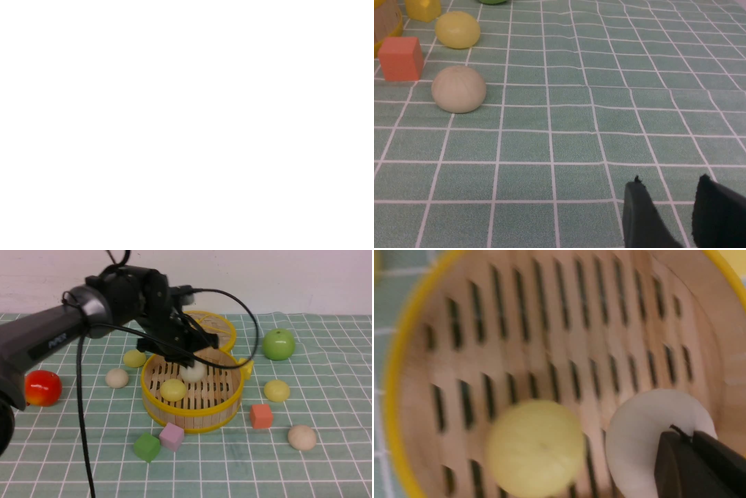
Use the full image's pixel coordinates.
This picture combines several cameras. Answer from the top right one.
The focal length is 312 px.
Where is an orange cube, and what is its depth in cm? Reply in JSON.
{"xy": [400, 58], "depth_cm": 33.2}
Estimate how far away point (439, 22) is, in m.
0.395
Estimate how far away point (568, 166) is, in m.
0.273
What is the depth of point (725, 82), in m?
0.386
